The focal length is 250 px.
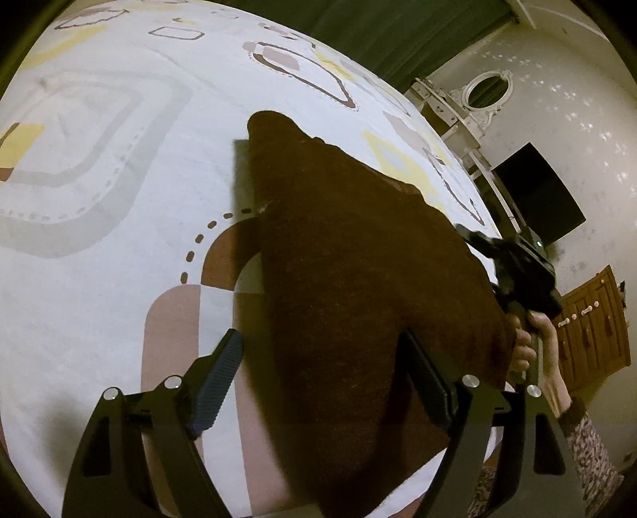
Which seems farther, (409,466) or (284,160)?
(284,160)

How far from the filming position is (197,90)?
16.2 centimetres

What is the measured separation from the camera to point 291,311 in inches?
3.66

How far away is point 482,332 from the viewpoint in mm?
134

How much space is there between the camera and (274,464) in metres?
0.079

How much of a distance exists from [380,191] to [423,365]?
130 mm

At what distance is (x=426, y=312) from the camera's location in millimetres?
116

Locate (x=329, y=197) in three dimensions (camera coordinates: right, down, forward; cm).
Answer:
(0.5, -3.8, 12.8)

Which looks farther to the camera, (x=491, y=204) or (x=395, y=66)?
(x=395, y=66)

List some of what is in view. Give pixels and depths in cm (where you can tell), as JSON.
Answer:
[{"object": "dark brown garment", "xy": [358, 287], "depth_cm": 10.4}, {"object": "white bedspread", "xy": [100, 279]}]

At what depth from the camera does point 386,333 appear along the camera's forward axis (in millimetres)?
99

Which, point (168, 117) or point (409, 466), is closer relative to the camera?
point (409, 466)

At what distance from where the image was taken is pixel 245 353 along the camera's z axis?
3.90 inches

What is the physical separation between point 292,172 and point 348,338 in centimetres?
9.0

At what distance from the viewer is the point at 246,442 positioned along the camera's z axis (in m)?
0.079

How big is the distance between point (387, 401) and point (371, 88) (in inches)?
33.79

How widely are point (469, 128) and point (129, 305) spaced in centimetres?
258.2

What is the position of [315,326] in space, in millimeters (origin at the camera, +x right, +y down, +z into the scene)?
(-2, 23, 91)
